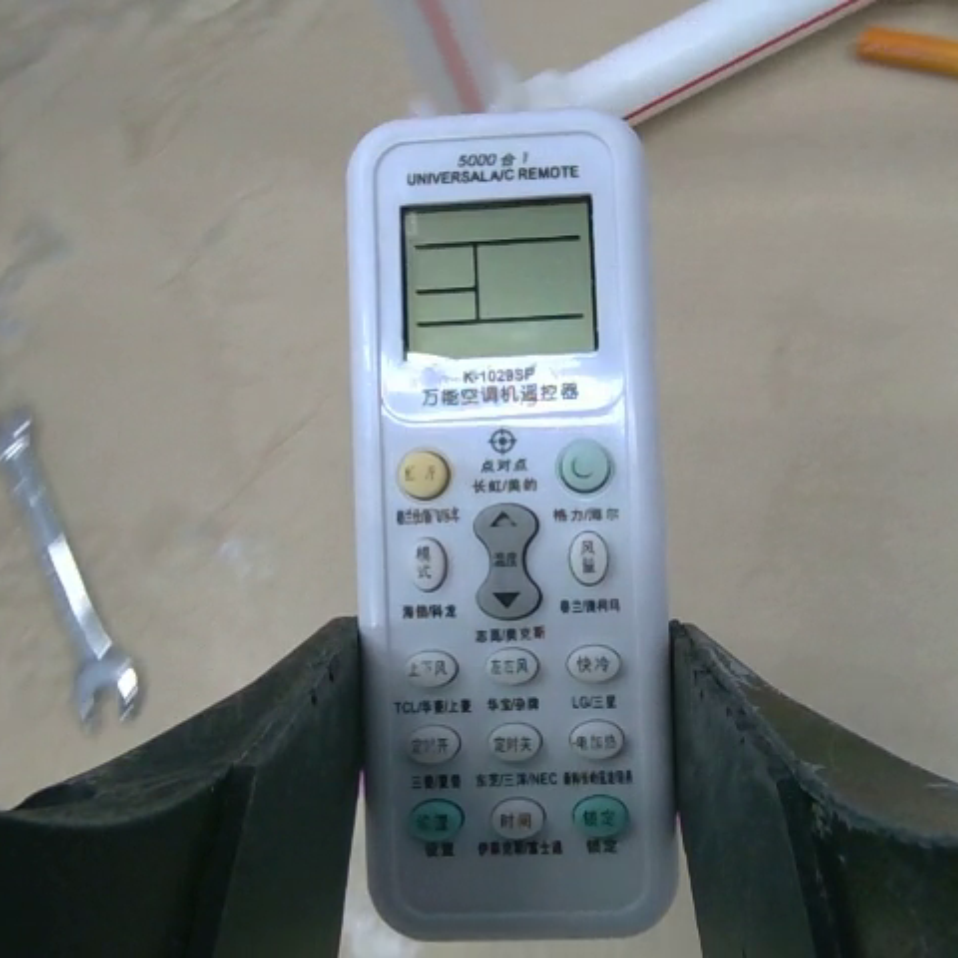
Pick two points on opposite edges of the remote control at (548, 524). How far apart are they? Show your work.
Real size: about 4.7 cm
Opposite edges: (356, 532), (663, 520)
Size in the image = sqrt((663 - 356)^2 + (532 - 520)^2) = 307 px
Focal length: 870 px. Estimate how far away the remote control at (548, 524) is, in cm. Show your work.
Distance = focal length * real size / size in the image = 870 * 4.7 / 307 = 13.3 cm
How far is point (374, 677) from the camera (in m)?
0.131
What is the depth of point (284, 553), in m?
0.296
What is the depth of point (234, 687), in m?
0.287
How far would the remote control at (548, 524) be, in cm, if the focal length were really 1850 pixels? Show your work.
Distance = focal length * real size / size in the image = 1850 * 4.7 / 307 = 28.3 cm
